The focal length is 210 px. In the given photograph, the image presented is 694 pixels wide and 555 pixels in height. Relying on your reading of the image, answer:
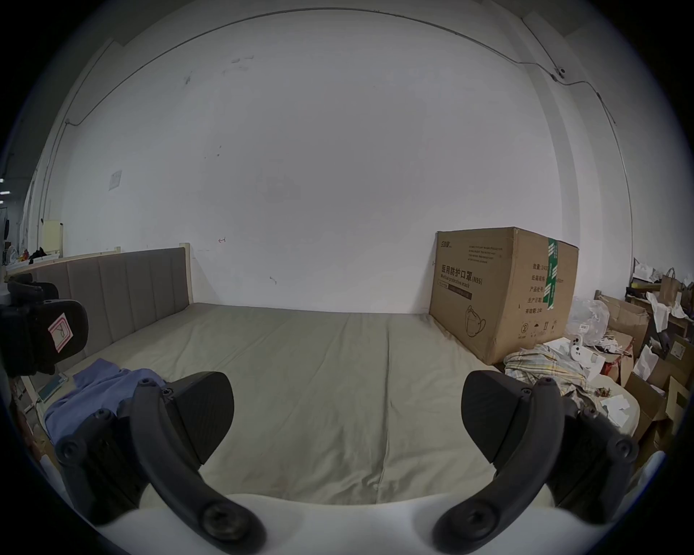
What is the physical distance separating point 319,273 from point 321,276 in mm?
20

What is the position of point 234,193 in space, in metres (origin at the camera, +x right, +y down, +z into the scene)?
(-0.649, -0.485, 1.006)

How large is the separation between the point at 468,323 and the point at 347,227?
75.9 centimetres

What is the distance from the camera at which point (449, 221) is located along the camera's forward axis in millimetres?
1092

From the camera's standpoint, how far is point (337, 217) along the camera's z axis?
3.503ft

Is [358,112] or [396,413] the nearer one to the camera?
[396,413]

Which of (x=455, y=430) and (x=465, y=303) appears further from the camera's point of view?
(x=465, y=303)

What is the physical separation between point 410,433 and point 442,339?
55.4 centimetres

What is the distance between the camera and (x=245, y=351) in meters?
0.631

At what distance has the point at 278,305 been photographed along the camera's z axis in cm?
113.3

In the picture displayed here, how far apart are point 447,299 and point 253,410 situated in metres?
0.960

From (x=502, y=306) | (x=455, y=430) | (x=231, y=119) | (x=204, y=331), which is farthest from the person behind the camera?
(x=231, y=119)

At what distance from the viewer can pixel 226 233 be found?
1044 mm

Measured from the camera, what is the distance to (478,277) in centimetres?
72.1

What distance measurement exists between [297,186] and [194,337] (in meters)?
0.894

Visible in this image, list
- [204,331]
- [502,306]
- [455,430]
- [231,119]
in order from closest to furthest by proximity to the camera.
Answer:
[455,430]
[502,306]
[204,331]
[231,119]

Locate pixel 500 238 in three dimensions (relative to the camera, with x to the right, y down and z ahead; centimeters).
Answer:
(54.1, -13.8, 58.2)

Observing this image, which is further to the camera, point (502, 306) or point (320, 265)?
point (320, 265)

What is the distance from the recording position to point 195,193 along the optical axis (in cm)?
98.0

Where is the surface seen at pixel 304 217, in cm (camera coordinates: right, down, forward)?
(-22.9, -32.4, 105.9)

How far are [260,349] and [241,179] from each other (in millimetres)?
938

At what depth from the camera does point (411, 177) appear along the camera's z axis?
104.0cm

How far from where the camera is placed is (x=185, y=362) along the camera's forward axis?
1.604ft
